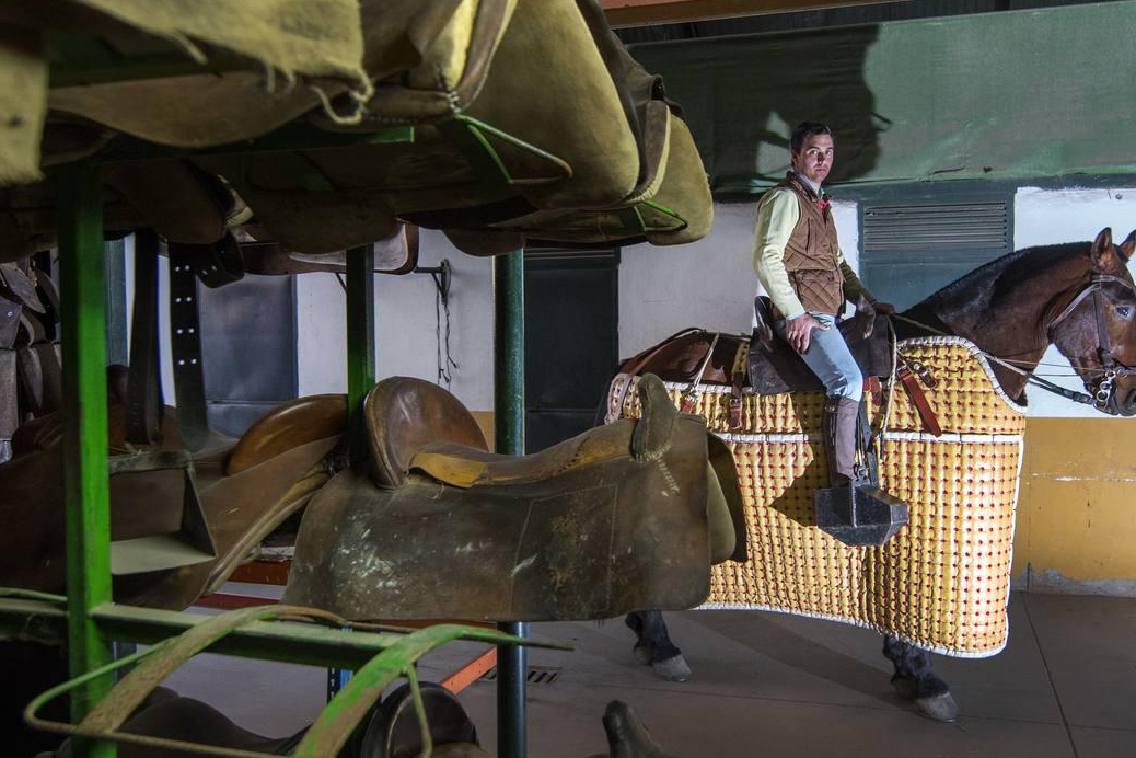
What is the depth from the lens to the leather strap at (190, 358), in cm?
145.2
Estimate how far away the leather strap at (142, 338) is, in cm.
139.5
